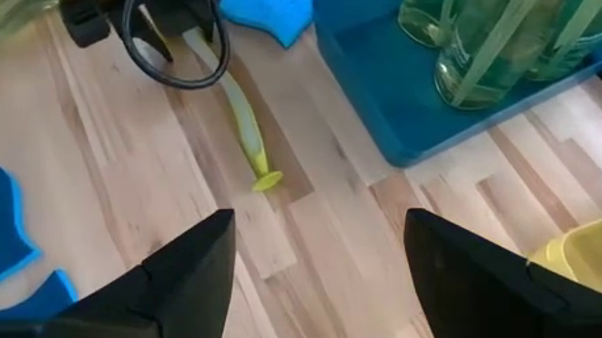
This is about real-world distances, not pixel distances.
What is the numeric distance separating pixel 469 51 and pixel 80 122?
1.242ft

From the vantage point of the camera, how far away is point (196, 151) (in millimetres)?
414

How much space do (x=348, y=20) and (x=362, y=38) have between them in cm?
2.5

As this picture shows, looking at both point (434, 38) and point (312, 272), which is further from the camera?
point (434, 38)

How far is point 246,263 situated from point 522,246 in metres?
0.24

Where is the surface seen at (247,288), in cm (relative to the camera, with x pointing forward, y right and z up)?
(37.2, -4.7, -10.3)

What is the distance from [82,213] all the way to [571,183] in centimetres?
45.9

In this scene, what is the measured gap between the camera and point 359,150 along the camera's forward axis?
1.365 ft

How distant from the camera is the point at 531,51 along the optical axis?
354 mm

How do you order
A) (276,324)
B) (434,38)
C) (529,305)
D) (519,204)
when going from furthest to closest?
1. (434,38)
2. (519,204)
3. (276,324)
4. (529,305)

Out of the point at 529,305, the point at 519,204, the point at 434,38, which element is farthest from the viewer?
the point at 434,38

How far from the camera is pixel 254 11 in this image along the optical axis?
0.45m

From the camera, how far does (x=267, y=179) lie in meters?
0.38

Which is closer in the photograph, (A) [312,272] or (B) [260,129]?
(A) [312,272]

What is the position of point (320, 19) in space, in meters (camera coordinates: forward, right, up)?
(0.397, 0.018, 0.142)

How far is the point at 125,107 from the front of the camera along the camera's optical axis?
1.408 ft

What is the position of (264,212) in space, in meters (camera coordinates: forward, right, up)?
(0.395, -0.034, -0.040)

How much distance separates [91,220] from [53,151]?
0.281 feet

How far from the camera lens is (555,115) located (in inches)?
16.90

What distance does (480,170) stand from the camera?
410 millimetres

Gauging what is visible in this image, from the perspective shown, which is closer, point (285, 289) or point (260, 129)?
point (285, 289)

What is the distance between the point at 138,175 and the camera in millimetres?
405

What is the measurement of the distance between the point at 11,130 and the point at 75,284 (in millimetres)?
178
